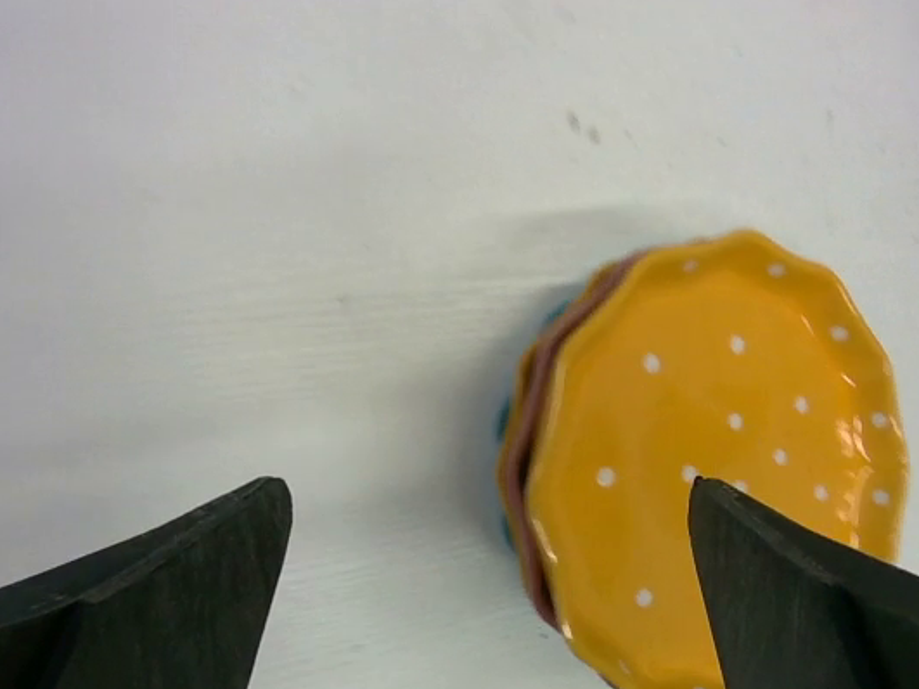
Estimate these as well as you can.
Q: For the orange-yellow plate seen at (734, 366), what's the left/right correction for the gripper?
1. right 0.096 meters 2. left 0.096 meters
A: 1
Q: Project the fingertip-to-orange-yellow plate seen at (734, 366) vector onto the approach axis: how long is it?
1. 0.108 meters 2. 0.064 meters
A: 1
